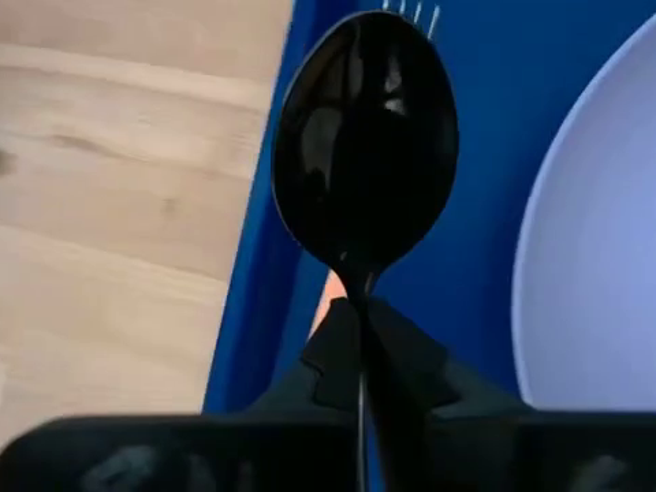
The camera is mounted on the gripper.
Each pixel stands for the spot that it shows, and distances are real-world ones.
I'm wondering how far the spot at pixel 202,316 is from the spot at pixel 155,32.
approx. 0.148 m

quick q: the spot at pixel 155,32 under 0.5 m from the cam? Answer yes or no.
yes

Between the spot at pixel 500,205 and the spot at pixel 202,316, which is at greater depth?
the spot at pixel 202,316

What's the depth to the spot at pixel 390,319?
approx. 0.091 m

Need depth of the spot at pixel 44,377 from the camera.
approx. 0.238 m

